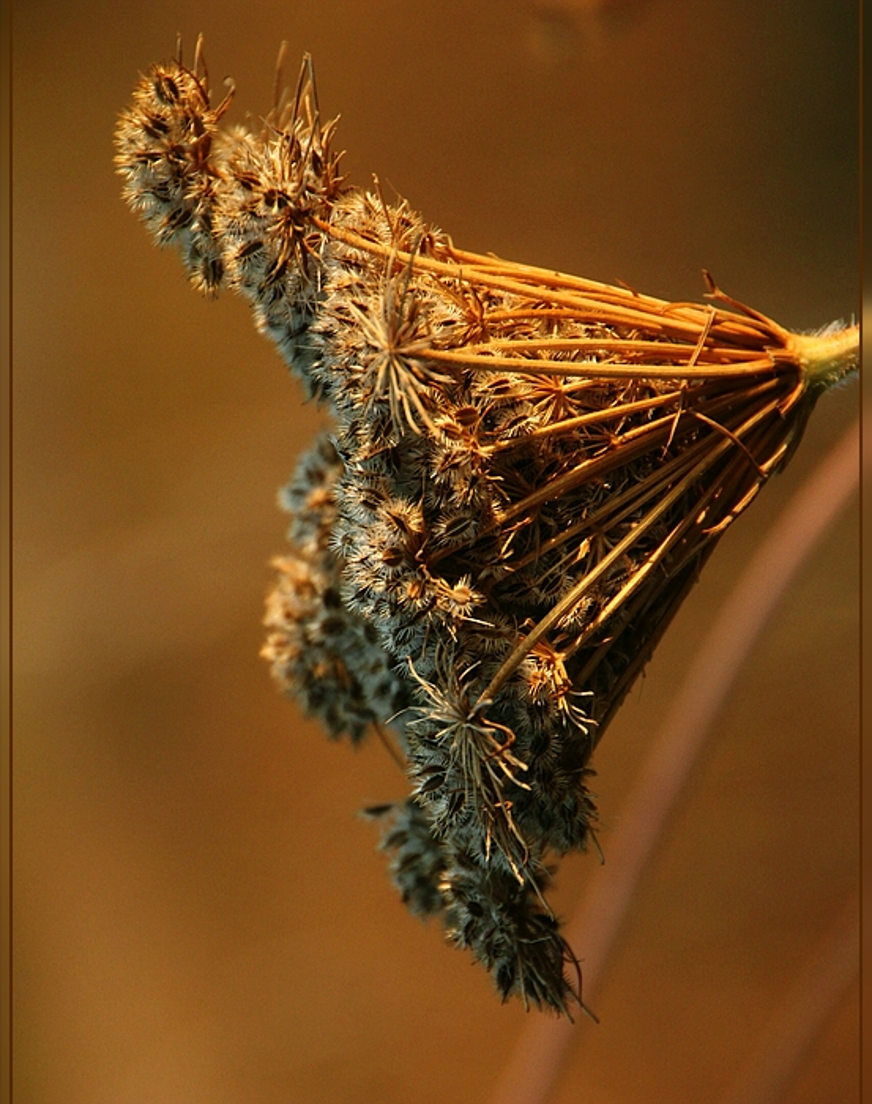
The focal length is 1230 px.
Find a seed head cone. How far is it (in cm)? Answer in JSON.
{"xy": [472, 494], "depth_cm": 7.0}
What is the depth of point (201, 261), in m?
0.081
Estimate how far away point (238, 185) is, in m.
0.076
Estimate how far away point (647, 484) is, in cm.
7.5
